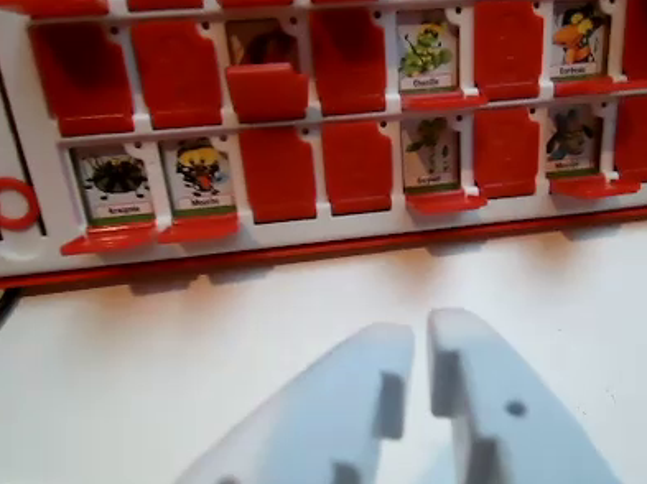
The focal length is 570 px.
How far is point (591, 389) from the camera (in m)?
0.23
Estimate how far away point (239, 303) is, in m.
0.23
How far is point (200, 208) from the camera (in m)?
0.23
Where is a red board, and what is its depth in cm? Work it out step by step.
Pixel: (346, 35)
Opposite edges: (314, 63), (383, 58)
Span in pixels = sqrt((383 - 314)^2 + (63 - 58)^2) = 69 px
True span: about 2.6 cm
Distance from the camera = focal length * true span / span in pixels = 570 * 2.6 / 69 = 21.5 cm
